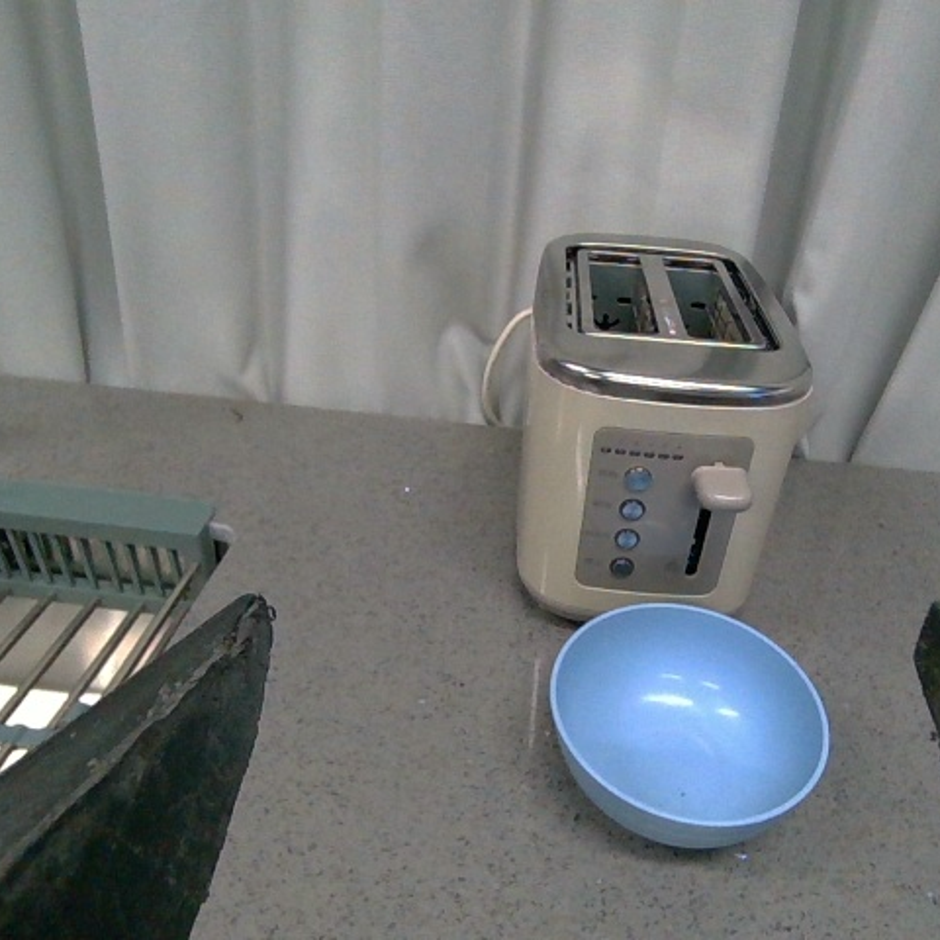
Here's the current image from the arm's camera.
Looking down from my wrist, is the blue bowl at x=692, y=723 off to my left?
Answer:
no
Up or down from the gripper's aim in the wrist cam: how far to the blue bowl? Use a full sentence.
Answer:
The gripper's vertical error to the blue bowl, expressed in its own frame, is 26.9 centimetres down.
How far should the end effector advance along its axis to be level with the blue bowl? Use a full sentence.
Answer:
To be level with the blue bowl, the gripper must still advance 23.1 centimetres.
